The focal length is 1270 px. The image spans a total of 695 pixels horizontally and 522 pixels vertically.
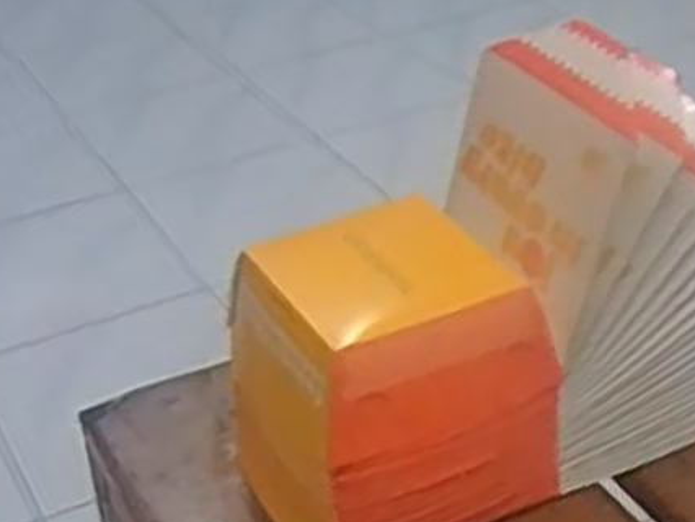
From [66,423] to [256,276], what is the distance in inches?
37.86

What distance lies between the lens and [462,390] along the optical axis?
494 millimetres

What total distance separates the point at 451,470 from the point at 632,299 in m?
0.105

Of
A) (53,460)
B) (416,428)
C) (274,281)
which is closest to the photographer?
(416,428)

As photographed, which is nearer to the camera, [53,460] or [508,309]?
[508,309]

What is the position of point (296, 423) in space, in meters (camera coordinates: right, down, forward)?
(-0.020, 0.062, 0.484)

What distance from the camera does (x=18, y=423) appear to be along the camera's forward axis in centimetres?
144.6

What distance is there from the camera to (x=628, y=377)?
1.802 ft

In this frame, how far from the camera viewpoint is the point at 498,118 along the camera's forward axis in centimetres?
55.1

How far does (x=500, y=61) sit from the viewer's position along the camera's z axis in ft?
1.789

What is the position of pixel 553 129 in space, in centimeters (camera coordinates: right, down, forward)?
(8.4, -5.3, 51.5)

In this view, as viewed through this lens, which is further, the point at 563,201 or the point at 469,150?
the point at 469,150

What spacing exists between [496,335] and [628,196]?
0.076m

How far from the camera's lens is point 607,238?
1.665 ft

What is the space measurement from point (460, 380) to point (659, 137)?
0.123 m

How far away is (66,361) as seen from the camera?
1.449m

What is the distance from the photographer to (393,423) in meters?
0.486

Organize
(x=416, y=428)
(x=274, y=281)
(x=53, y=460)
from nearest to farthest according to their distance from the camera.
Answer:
(x=416, y=428) < (x=274, y=281) < (x=53, y=460)

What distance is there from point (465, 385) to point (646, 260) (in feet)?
0.312

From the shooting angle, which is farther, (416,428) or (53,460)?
(53,460)

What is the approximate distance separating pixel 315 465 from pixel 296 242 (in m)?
0.106

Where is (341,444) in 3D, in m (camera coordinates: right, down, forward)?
(-0.002, 0.070, 0.480)

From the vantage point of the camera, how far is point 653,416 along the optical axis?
0.567m
